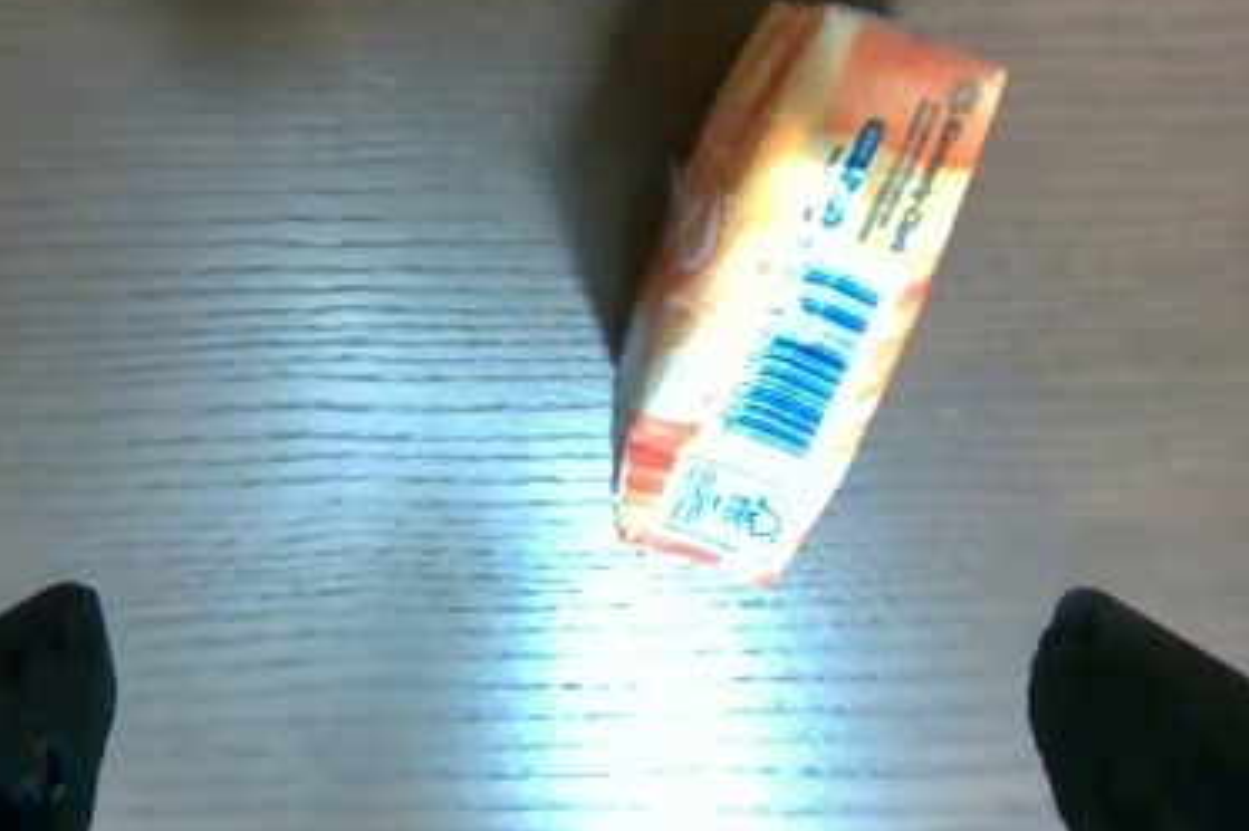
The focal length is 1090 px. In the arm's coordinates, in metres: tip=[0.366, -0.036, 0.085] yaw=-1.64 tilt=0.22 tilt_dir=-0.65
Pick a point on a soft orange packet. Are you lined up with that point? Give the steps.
Soft orange packet: at (828, 175)
Where the gripper would land: (489, 307)
Error right in the image ≈ 0.039 m
Error up in the image ≈ 0.033 m
Image right, in the arm's axes = (cos(yaw), sin(yaw)) = (cos(-1.64), sin(-1.64)) = (-0.069, -0.998)
Image up, in the arm's axes = (-sin(yaw), cos(yaw)) = (0.998, -0.069)
Move = error right × image right + error up × image up = 0.039 × (-0.069, -0.998) + 0.033 × (0.998, -0.069) = (0.030, -0.041) m
New position = tip + move = (0.366, -0.036) + (0.030, -0.041) = (0.396, -0.077) m
Length of the move = √(0.030² + (-0.041)²) = 0.051 m
Lined up (within 0.02 m)? 0.051 ≥ 0.02, so no
